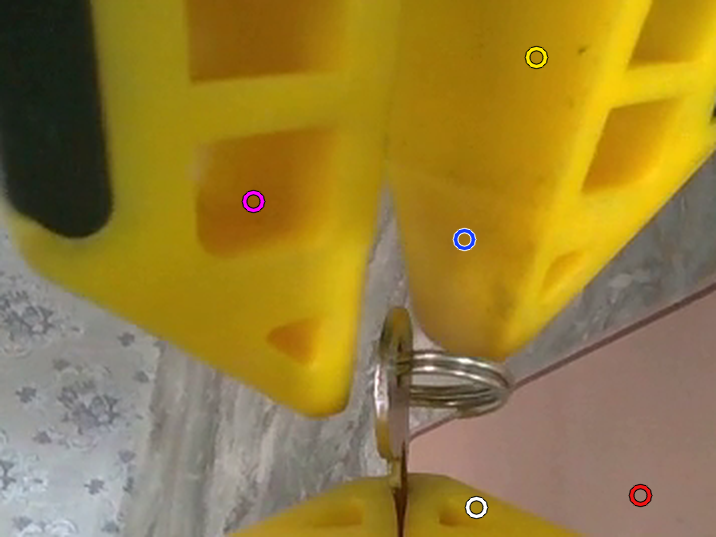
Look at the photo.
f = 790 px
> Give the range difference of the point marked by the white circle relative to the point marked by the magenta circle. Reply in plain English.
The difference in camera distance, the point marked by the white circle minus the point marked by the magenta circle, is 0.8 inches.
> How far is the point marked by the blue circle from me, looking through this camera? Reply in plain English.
The distance between the lens and the point marked by the blue circle is 2.9 inches.
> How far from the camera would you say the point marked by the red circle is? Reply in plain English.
Relative to the camera, the point marked by the red circle sits at a depth of 9.4 inches.
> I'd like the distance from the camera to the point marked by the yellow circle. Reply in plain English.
The point marked by the yellow circle lies at roughly 2.4 inches from the camera.
